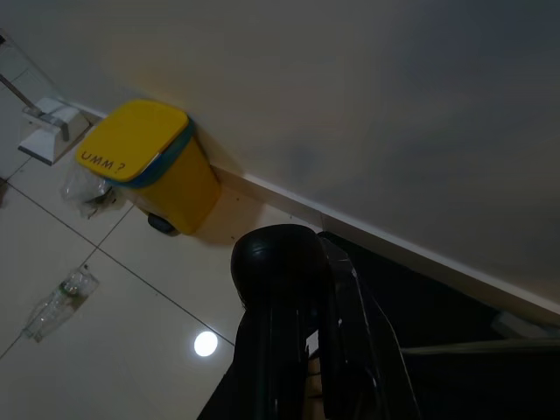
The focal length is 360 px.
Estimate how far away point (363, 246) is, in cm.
77.2
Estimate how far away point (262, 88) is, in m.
0.52
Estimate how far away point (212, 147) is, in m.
0.83
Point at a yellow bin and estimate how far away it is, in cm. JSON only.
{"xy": [143, 148], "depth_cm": 72.3}
